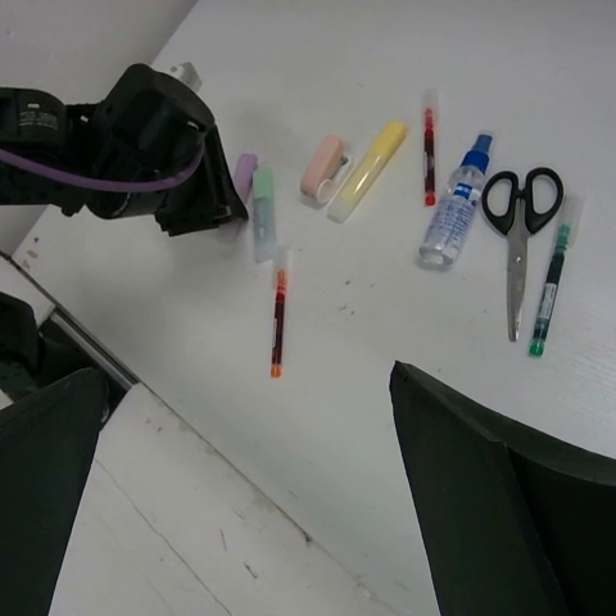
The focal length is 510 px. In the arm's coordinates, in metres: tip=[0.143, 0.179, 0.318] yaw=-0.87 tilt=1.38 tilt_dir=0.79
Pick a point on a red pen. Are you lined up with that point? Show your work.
Red pen: pixel (279, 315)
Going straight down, the gripper lands at: (439, 497)
Gap right in the image: about -0.126 m
Gap up in the image: about 0.184 m
Image right, in the arm's axes = (cos(yaw), sin(yaw)) = (cos(-0.87), sin(-0.87)) = (0.645, -0.764)
Image up, in the arm's axes = (-sin(yaw), cos(yaw)) = (0.764, 0.645)
Move = gap right * image right + gap up * image up = -0.126 * (0.645, -0.764) + 0.184 * (0.764, 0.645) = (0.059, 0.215) m
Goal = tip + move = (0.143, 0.179) + (0.059, 0.215) = (0.202, 0.394) m
Distance to move = sqrt(0.059^2 + 0.215^2) = 0.223 m
Lined up (within 0.02 m)? 0.223 >= 0.02, so no
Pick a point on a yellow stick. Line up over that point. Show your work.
Yellow stick: pixel (368, 170)
Going straight down, the gripper lands at: (439, 497)
Gap right in the image: about -0.012 m
Gap up in the image: about 0.314 m
Image right, in the arm's axes = (cos(yaw), sin(yaw)) = (cos(-0.87), sin(-0.87)) = (0.645, -0.764)
Image up, in the arm's axes = (-sin(yaw), cos(yaw)) = (0.764, 0.645)
Move = gap right * image right + gap up * image up = -0.012 * (0.645, -0.764) + 0.314 * (0.764, 0.645) = (0.232, 0.212) m
Goal = tip + move = (0.143, 0.179) + (0.232, 0.212) = (0.375, 0.391) m
Distance to move = sqrt(0.232^2 + 0.212^2) = 0.314 m
Lined up before moving (within 0.02 m)? 0.314 >= 0.02, so no
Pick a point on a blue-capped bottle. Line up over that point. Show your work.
Blue-capped bottle: pixel (454, 205)
Going straight down, the gripper lands at: (439, 497)
Gap right in the image: about 0.059 m
Gap up in the image: about 0.230 m
Image right, in the arm's axes = (cos(yaw), sin(yaw)) = (cos(-0.87), sin(-0.87)) = (0.645, -0.764)
Image up, in the arm's axes = (-sin(yaw), cos(yaw)) = (0.764, 0.645)
Move = gap right * image right + gap up * image up = 0.059 * (0.645, -0.764) + 0.230 * (0.764, 0.645) = (0.214, 0.103) m
Goal = tip + move = (0.143, 0.179) + (0.214, 0.103) = (0.357, 0.282) m
Distance to move = sqrt(0.214^2 + 0.103^2) = 0.237 m
Lined up before moving (within 0.02 m)? 0.237 >= 0.02, so no
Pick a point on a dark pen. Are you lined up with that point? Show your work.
Dark pen: pixel (547, 295)
Going straight down, the gripper lands at: (439, 497)
Gap right in the image: about 0.109 m
Gap up in the image: about 0.141 m
Image right, in the arm's axes = (cos(yaw), sin(yaw)) = (cos(-0.87), sin(-0.87)) = (0.645, -0.764)
Image up, in the arm's axes = (-sin(yaw), cos(yaw)) = (0.764, 0.645)
Move = gap right * image right + gap up * image up = 0.109 * (0.645, -0.764) + 0.141 * (0.764, 0.645) = (0.178, 0.008) m
Goal = tip + move = (0.143, 0.179) + (0.178, 0.008) = (0.321, 0.187) m
Distance to move = sqrt(0.178^2 + 0.008^2) = 0.178 m
Lined up (within 0.02 m)? 0.178 >= 0.02, so no
